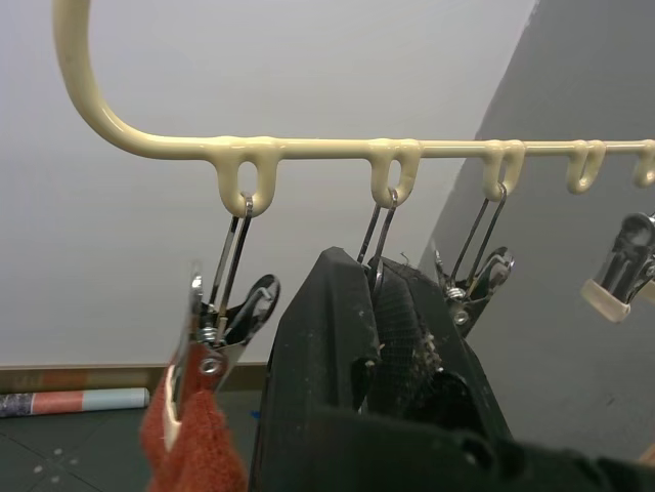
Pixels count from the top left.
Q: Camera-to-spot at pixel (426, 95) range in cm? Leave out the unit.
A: 73.9
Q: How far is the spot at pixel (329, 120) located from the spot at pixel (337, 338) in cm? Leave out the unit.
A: 66.0
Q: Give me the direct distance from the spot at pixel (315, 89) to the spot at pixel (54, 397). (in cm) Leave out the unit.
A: 69.1
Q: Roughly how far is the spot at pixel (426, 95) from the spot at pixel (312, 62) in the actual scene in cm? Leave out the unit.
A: 23.4
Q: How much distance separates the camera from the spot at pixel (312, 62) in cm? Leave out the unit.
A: 63.0
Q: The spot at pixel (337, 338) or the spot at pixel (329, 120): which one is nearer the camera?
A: spot at pixel (337, 338)
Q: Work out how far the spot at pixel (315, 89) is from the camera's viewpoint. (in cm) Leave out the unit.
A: 65.3
